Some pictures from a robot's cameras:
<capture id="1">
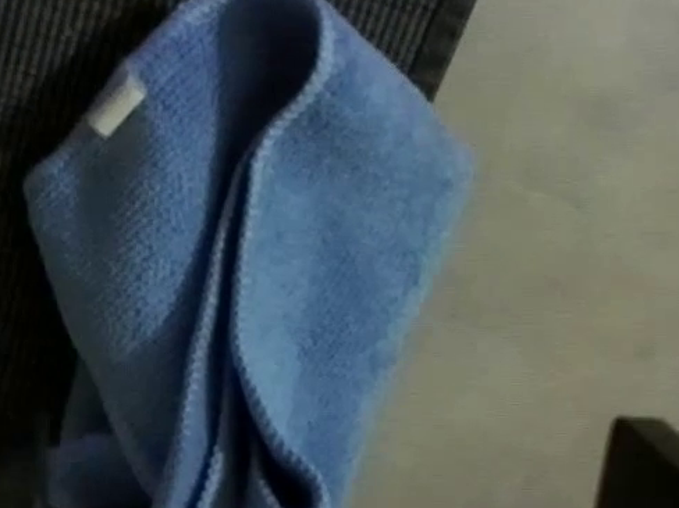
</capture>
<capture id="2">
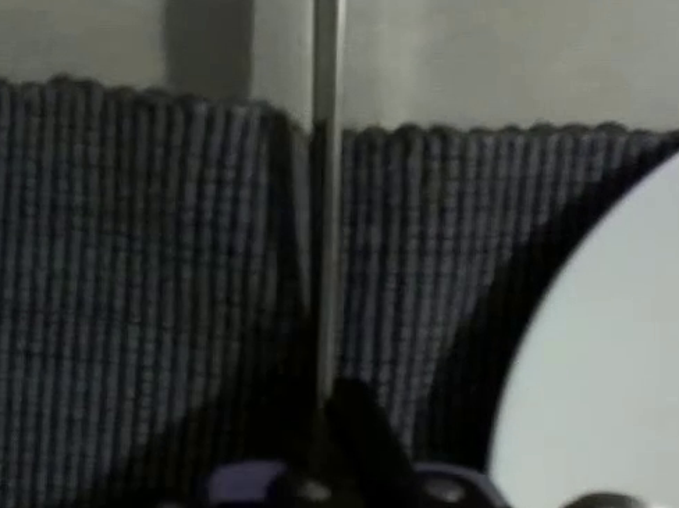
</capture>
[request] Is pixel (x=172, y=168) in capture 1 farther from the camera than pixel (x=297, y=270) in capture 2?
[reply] yes
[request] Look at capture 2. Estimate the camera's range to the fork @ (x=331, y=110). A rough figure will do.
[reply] ~178 millimeters
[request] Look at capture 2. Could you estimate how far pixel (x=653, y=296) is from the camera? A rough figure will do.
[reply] ~178 millimeters
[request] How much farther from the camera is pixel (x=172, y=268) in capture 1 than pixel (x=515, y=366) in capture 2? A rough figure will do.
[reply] 52 millimeters
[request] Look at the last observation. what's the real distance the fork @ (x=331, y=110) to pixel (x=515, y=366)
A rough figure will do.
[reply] ~53 millimeters
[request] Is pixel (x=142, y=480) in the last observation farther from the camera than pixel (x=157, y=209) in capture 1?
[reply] no
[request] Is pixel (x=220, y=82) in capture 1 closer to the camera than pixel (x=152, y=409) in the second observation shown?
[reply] no
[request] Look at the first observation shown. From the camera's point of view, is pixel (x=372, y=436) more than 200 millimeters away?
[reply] yes
